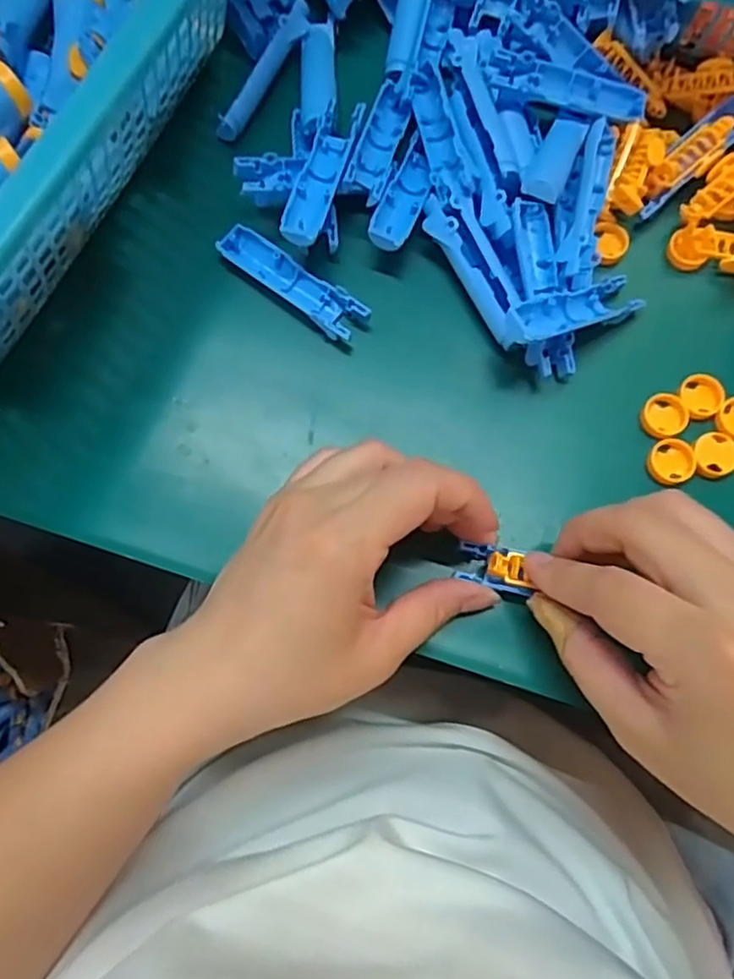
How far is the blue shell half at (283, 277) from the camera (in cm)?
31.7
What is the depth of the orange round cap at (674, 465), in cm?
29.9
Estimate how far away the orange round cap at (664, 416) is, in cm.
30.4
